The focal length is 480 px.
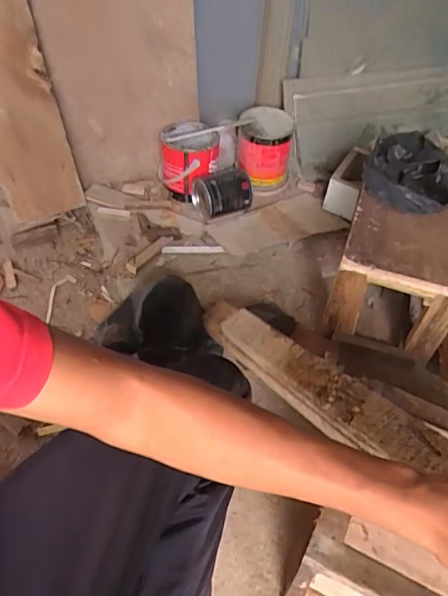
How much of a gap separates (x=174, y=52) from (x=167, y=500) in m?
1.082

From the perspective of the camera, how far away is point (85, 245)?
120.0cm

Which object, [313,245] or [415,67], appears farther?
[415,67]

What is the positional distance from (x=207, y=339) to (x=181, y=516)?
414 millimetres

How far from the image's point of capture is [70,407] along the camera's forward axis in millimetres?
343

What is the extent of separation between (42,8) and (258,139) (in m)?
0.594

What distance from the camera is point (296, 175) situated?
139.2 centimetres

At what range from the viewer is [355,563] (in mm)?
518

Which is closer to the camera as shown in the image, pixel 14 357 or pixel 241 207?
pixel 14 357

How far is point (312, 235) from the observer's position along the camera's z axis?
4.040 feet

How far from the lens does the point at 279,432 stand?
0.391m

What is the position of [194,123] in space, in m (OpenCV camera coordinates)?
(-0.077, -0.458, 1.259)

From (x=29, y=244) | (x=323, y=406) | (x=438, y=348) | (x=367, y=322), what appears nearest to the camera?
(x=323, y=406)

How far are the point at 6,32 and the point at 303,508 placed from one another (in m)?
1.093

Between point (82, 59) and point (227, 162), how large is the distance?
1.768 ft

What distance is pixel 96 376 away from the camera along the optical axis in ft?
1.152

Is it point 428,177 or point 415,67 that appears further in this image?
point 415,67

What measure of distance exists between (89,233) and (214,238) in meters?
0.324

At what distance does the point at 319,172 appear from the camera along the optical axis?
4.545ft

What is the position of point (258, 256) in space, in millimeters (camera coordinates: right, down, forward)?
(81, -98, 1144)

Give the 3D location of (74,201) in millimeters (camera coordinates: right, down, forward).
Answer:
(-382, -248, 1225)

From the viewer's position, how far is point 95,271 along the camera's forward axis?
1.137 metres

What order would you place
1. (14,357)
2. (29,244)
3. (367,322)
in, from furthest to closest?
(29,244) > (367,322) > (14,357)
